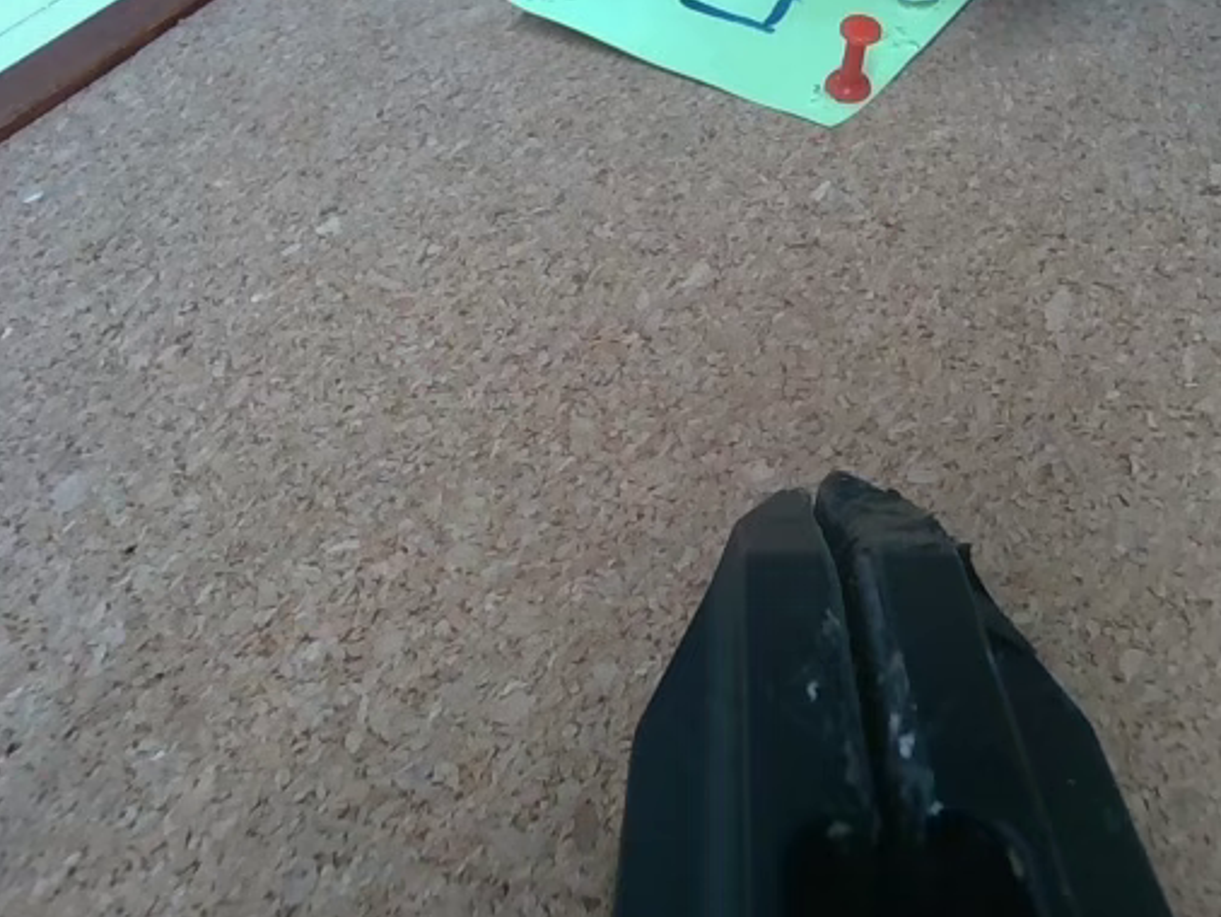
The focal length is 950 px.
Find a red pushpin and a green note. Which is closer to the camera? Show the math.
Red pushpin: at (848, 83), depth ~ 15.9 cm
Green note: at (734, 8), depth ~ 18.0 cm
Compare the depths: 15.9 < 18.0
Answer: red pushpin
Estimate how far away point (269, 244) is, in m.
0.147
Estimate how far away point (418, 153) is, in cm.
15.9
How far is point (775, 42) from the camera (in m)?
0.172
